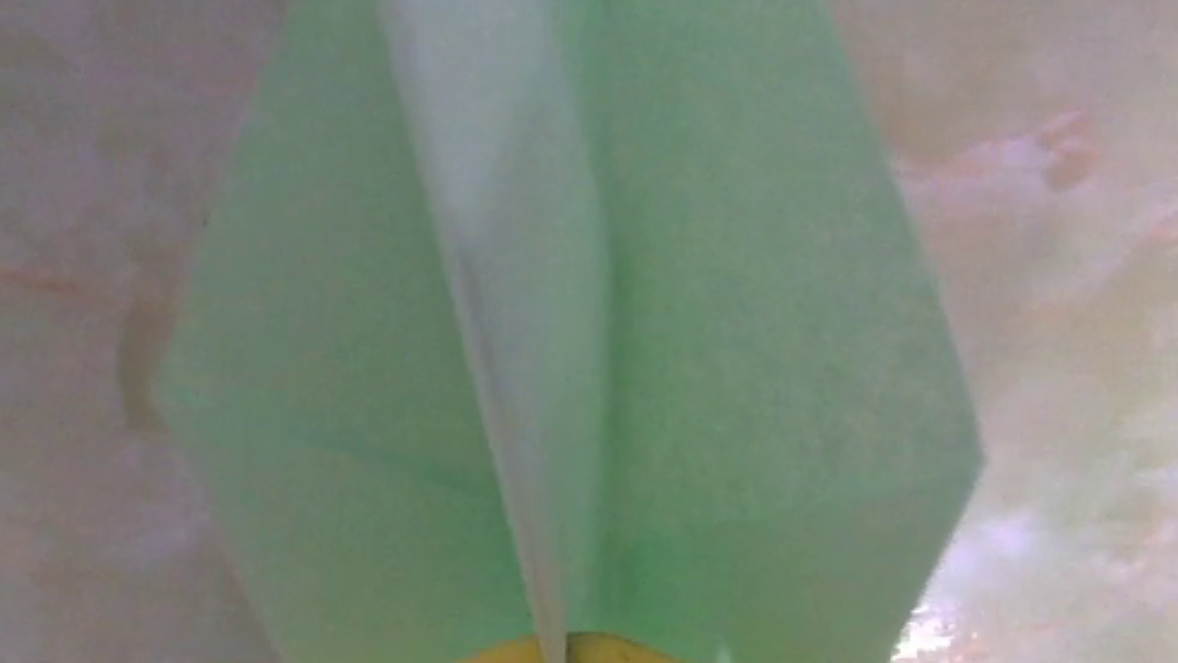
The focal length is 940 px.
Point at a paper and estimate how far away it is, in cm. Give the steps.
Location: (781, 475)
Opposite edges: (211, 226), (915, 245)
Size in the image = √((915 − 211)² + (245 − 226)²) = 704 px
Physical size ≈ 8.6 cm
Distance = focal length × physical size / size in the image = 940 × 8.6 / 704 = 11.5 cm
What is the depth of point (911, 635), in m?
0.126
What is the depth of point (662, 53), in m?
0.114
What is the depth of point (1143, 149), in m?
0.123
